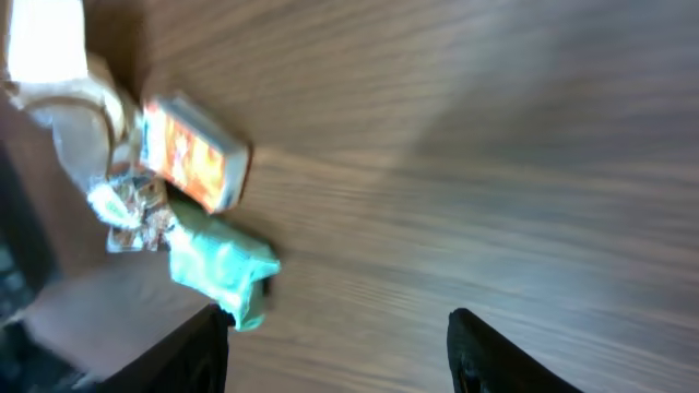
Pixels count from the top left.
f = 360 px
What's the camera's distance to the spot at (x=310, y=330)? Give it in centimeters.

around 27.9 centimetres

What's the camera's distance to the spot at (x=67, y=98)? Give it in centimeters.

around 24.1 centimetres

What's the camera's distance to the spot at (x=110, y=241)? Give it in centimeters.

around 33.3 centimetres

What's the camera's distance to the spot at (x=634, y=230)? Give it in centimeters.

around 15.1 centimetres

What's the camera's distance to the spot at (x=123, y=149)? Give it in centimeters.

around 26.3 centimetres

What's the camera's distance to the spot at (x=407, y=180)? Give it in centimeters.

around 19.4 centimetres

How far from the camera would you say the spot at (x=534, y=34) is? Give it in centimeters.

around 14.4 centimetres

